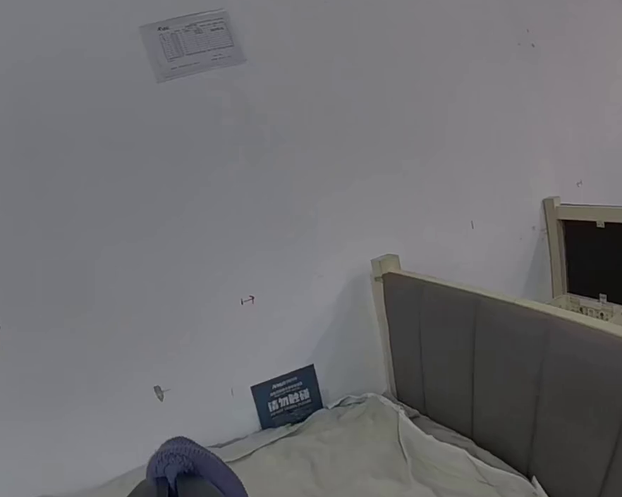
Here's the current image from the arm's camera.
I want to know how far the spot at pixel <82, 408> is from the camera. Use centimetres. 79
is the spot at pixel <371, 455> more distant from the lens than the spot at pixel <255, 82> No
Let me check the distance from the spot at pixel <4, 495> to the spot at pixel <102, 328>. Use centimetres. 59
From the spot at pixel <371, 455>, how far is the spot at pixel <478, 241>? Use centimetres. 77
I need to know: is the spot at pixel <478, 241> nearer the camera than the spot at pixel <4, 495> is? No
